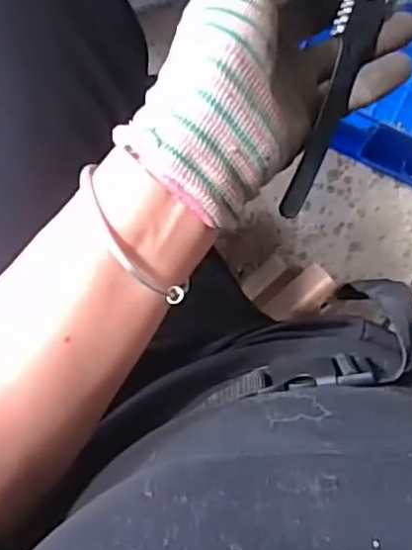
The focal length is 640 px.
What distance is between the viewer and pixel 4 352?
0.26 metres

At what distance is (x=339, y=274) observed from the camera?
73.8 centimetres

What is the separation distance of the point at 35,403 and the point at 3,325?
0.03m

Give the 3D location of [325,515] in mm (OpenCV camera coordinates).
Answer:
(33, 66, 180)

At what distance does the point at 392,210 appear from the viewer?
732 mm

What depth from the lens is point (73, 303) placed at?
0.841 feet

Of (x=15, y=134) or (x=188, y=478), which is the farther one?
(x=15, y=134)

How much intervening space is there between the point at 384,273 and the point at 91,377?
20.87 inches

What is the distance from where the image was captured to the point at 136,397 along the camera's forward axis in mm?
338

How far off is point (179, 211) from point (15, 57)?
0.406 feet

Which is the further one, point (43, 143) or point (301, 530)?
point (43, 143)

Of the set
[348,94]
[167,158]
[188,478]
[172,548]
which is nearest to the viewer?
[172,548]

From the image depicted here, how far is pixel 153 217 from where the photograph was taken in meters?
0.26

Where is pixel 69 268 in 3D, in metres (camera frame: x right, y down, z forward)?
(-0.054, -0.003, 0.260)

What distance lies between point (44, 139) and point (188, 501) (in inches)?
8.01

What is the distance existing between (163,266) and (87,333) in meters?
0.04

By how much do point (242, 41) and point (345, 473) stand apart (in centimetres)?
16.3

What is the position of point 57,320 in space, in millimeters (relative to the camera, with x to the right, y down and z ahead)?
(-58, 17, 256)

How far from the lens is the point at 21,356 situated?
0.835 ft

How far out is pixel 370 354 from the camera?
34.8 cm

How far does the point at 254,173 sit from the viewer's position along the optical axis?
264 millimetres

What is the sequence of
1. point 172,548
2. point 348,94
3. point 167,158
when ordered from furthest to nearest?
1. point 348,94
2. point 167,158
3. point 172,548

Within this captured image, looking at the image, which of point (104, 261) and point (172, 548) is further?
point (104, 261)
